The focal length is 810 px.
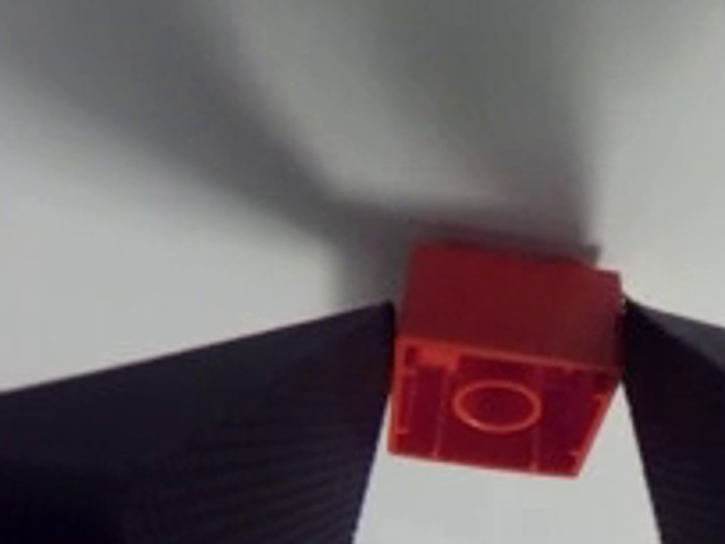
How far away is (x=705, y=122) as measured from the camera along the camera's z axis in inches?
4.00

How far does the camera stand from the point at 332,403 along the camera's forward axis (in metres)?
0.092

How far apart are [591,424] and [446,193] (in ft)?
0.140

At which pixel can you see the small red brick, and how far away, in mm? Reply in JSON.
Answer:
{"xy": [499, 360], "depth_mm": 121}

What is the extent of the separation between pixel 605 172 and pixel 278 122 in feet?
0.157

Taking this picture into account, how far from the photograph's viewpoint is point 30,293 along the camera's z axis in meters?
0.162

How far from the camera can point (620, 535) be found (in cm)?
19.1

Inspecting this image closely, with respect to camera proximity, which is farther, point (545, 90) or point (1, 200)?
point (1, 200)

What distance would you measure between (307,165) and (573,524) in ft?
0.392

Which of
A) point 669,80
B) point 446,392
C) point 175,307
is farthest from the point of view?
point 175,307

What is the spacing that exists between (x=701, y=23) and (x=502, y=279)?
4.7cm

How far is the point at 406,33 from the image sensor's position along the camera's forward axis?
0.333 feet

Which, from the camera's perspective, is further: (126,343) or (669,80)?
(126,343)

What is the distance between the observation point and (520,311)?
11.6 centimetres

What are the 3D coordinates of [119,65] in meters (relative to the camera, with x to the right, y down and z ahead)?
(-0.037, -0.029, 0.115)

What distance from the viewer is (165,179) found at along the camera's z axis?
0.424ft

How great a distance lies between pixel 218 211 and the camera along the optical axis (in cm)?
13.2

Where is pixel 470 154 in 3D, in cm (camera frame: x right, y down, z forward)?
(1.5, -1.7, 11.3)
